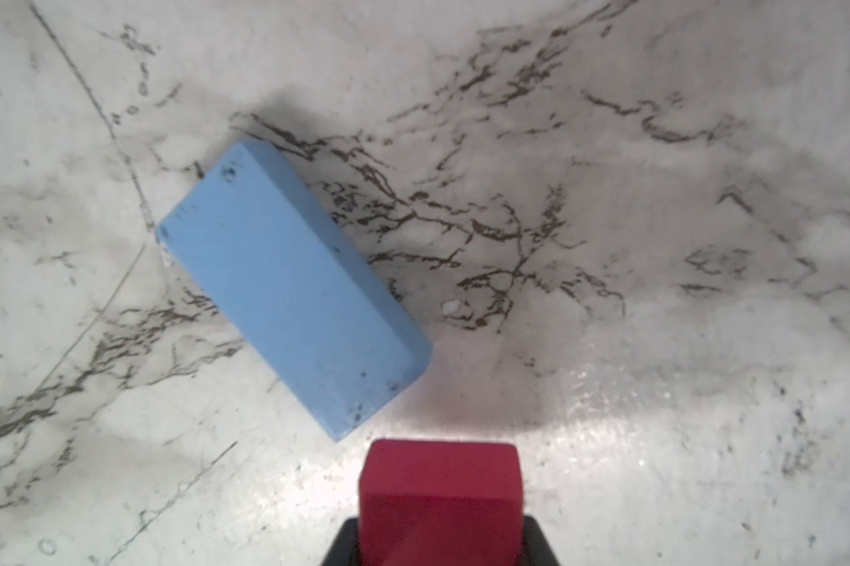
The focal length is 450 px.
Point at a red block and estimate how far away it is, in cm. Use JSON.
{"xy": [440, 494], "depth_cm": 7.8}
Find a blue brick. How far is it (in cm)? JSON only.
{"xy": [249, 233], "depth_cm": 9.4}
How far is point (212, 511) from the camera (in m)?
0.130
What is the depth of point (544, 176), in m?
0.101
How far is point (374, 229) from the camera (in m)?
0.107
